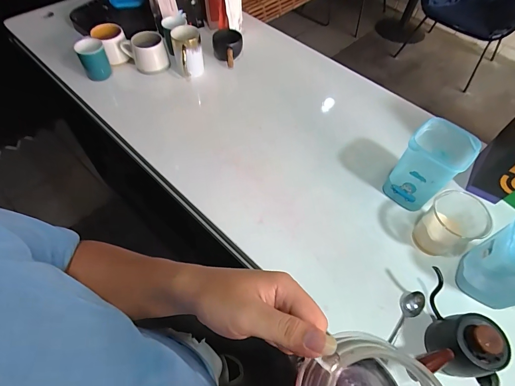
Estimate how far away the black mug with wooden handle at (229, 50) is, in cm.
83.6
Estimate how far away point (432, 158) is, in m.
0.524
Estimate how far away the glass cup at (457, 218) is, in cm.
53.5
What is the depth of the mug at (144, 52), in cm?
79.6
